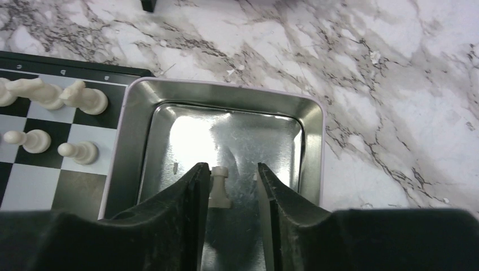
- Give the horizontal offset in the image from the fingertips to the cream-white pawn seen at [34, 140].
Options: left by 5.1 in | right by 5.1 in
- left by 5.1 in
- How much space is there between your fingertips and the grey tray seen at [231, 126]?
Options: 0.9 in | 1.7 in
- 1.7 in
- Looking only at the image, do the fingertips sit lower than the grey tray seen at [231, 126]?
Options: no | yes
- yes
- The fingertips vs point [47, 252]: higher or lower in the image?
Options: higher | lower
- higher
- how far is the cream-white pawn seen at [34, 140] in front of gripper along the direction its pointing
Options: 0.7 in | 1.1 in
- 0.7 in
